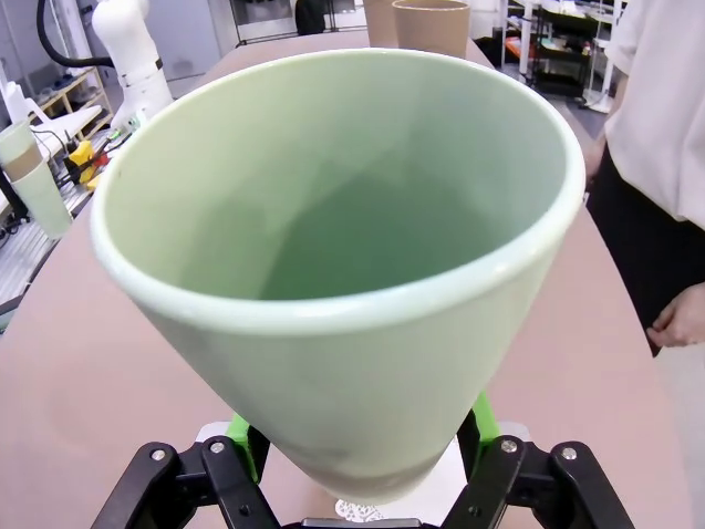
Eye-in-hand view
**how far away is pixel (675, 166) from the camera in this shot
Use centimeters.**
38.0 cm

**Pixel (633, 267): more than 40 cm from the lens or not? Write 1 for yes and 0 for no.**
1

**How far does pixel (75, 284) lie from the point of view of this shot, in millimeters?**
340 mm

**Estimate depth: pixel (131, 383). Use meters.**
0.258 m

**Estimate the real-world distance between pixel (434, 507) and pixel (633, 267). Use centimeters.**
52.3 cm

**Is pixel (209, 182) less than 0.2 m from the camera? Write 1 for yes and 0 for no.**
1

